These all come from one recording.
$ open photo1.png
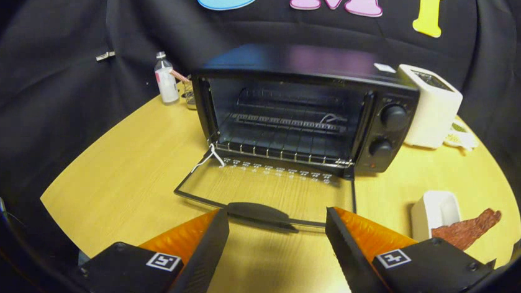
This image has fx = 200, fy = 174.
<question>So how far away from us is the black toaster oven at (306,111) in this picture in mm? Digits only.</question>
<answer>430</answer>
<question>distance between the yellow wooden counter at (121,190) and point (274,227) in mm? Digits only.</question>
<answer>318</answer>
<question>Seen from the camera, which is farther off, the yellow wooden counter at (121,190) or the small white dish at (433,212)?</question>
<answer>yellow wooden counter</answer>
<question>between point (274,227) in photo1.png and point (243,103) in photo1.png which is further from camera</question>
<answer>point (243,103) in photo1.png</answer>
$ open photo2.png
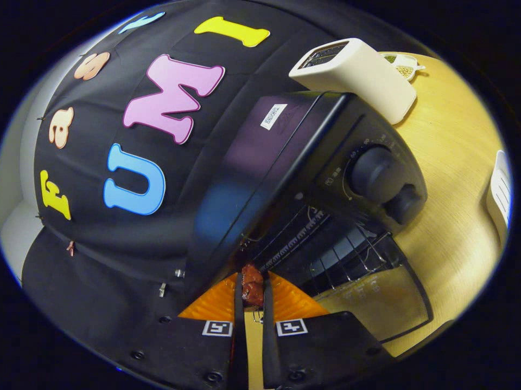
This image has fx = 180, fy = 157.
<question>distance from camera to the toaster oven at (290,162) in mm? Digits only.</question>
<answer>92</answer>
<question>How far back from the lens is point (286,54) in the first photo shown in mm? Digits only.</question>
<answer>332</answer>
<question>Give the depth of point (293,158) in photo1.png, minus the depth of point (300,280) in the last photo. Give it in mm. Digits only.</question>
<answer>73</answer>
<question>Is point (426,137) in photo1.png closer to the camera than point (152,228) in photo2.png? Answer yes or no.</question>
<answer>yes</answer>
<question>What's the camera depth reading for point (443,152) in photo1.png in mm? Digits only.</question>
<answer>343</answer>
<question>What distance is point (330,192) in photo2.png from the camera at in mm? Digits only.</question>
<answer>99</answer>
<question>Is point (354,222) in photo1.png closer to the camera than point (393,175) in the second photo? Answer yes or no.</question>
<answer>no</answer>
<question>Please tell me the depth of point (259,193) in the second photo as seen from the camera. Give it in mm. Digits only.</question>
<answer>110</answer>
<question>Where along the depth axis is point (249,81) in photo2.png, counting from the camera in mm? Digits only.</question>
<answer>506</answer>
